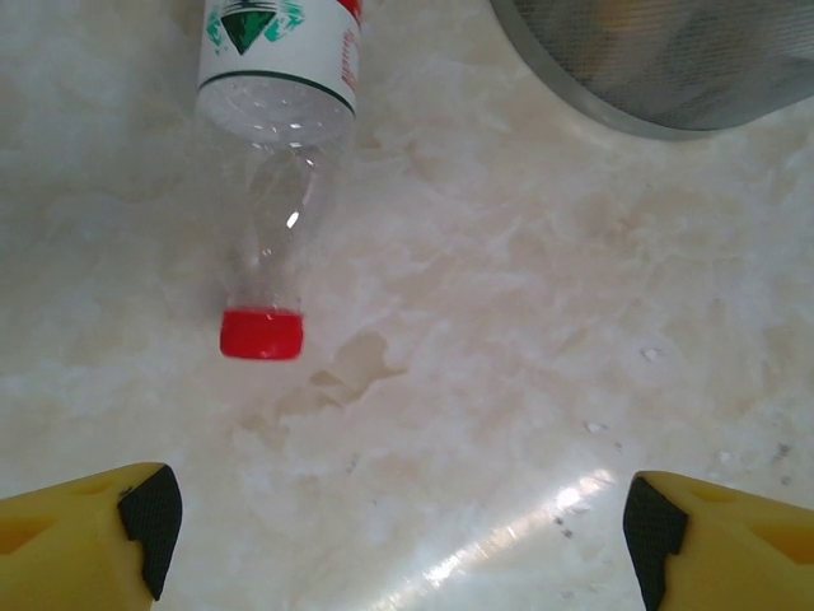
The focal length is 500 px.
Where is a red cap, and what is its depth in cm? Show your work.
Pixel: (258, 334)
Edge pixels: (220, 334), (303, 334)
Apparent size = 303 - 220 = 83 px
True size: about 3.1 cm
Distance from the camera = focal length * true size / apparent size = 500 * 3.1 / 83 = 18.7 cm
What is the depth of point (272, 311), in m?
0.190
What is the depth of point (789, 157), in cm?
29.5
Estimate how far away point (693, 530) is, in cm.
7.4
